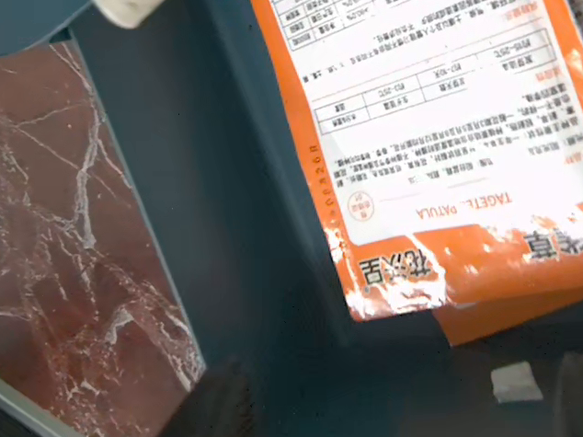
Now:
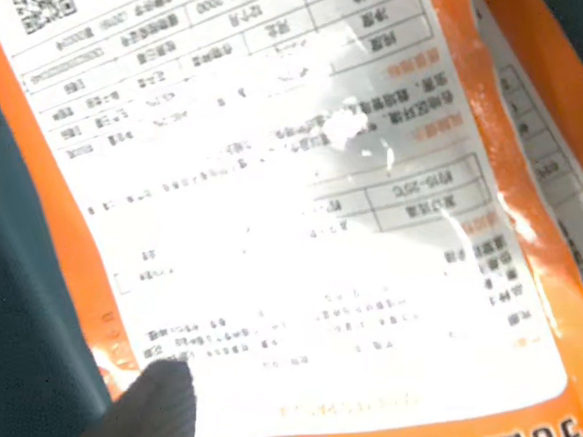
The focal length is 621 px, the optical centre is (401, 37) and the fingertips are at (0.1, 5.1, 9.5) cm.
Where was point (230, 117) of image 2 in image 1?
[393, 11]
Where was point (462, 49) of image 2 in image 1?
out of view
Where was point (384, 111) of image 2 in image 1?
[487, 1]
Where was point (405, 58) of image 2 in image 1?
out of view
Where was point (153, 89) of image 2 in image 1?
out of view
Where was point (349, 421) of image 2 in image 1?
[463, 218]
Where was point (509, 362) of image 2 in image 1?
[569, 172]
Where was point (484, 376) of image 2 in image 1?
[552, 181]
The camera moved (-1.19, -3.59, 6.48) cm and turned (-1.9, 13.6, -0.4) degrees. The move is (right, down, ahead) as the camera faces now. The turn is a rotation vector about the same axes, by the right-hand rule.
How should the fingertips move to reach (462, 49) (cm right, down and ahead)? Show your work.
In image 1: out of view, so can't triangulate
Depth by eye ≈ 11.8 cm
Right of the camera = (x - centre x) * depth / focal length = (462 - 401) * 11.8 / 621 = 1.2 cm
Down from the camera = (y - centre y) * depth / focal length = (49 - 37) * 11.8 / 621 = 0.2 cm
Offset = (right, down, depth) - fingertips = (1.2, 0.2, 11.8) - (0.1, 5.1, 9.5) = (1.1, -4.9, 2.3) cm
Between the fingers? no
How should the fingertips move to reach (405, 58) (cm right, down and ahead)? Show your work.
In image 1: out of view, so can't triangulate
Depth by eye ≈ 11.9 cm
Right of the camera = (x - centre x) * depth / focal length = (405 - 401) * 11.9 / 621 = 0.1 cm
Down from the camera = (y - centre y) * depth / focal length = (58 - 37) * 11.9 / 621 = 0.4 cm
Offset = (right, down, depth) - fingertips = (0.1, 0.4, 11.9) - (0.1, 5.1, 9.5) = (0.0, -4.7, 2.4) cm
Between the fingers? no
